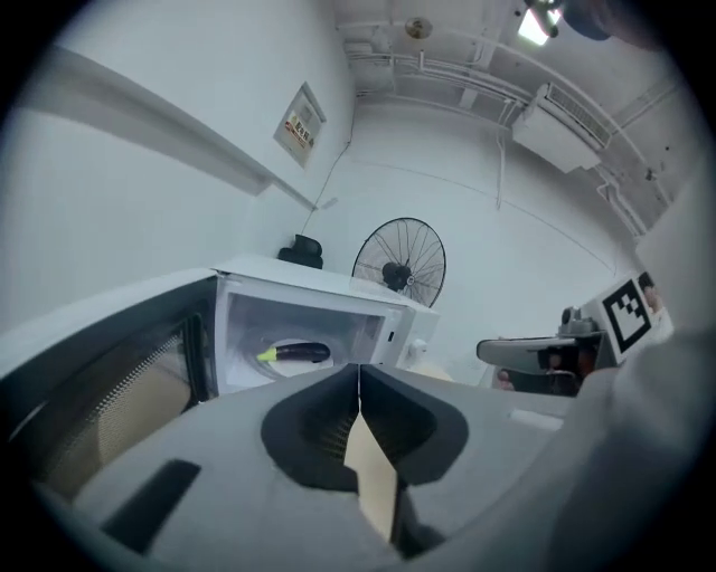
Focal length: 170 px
Relative to the camera, pixel x=496, y=316 sits at a depth of 1.490 meters.
Measured from the camera, pixel x=431, y=234 is 1.075 meters away.
For pixel x=290, y=187 versus pixel x=387, y=362, the deeper object is pixel x=290, y=187.
The nearer to the camera, of pixel x=326, y=179 and pixel x=216, y=267, is pixel x=216, y=267.
Seen from the camera, pixel x=361, y=186 lies at a depth of 1.627 meters.
